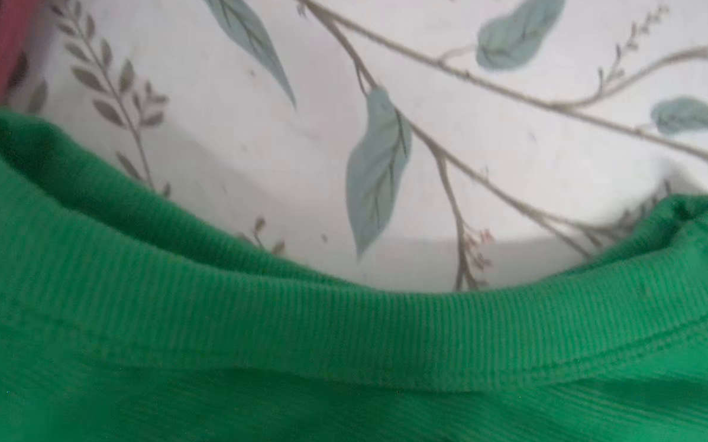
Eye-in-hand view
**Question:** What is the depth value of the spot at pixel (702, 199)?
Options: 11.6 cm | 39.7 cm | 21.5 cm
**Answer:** 11.6 cm

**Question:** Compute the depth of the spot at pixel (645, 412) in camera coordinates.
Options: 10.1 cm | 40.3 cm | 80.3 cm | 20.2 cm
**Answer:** 10.1 cm

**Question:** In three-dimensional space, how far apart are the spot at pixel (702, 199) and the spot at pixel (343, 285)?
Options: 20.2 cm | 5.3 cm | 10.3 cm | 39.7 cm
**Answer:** 10.3 cm

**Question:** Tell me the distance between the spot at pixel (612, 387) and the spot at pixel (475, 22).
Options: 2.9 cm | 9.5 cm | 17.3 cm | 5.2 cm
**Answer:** 9.5 cm

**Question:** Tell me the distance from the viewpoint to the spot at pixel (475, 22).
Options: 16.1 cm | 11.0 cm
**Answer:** 11.0 cm

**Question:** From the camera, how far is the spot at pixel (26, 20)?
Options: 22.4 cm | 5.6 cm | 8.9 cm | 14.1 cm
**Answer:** 8.9 cm

